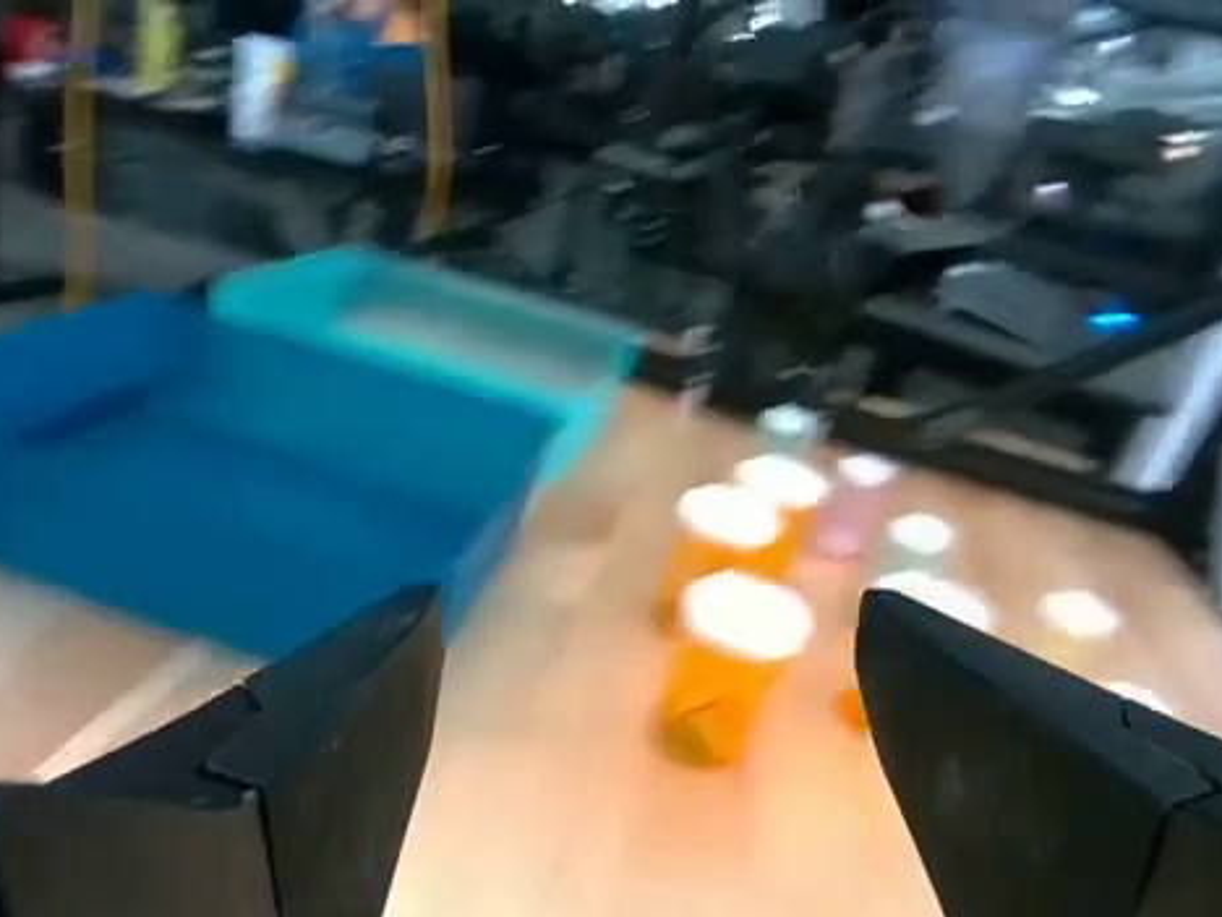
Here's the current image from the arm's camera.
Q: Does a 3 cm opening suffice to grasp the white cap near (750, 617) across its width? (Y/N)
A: N
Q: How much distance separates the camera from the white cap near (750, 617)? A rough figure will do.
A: The white cap near (750, 617) sits about 33 cm away.
